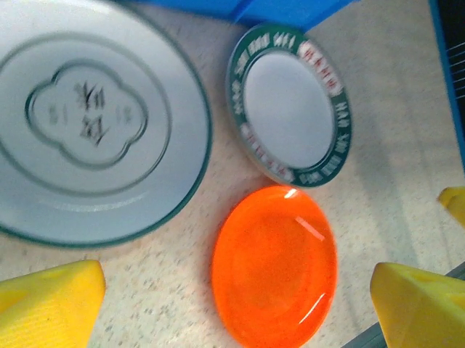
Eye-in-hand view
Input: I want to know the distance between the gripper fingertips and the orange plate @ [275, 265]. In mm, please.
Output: Approximately 195 millimetres
